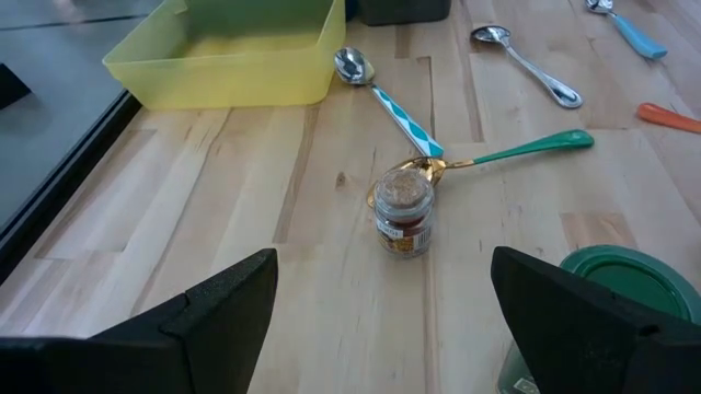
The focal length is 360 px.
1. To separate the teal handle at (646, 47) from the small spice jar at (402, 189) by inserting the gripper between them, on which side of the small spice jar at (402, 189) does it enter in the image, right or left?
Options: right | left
right
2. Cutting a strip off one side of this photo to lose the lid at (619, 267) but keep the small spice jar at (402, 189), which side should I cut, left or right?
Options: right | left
right
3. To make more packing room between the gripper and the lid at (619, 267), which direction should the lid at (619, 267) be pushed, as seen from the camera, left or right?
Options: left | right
right
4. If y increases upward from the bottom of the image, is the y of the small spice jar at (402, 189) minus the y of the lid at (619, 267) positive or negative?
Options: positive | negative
positive
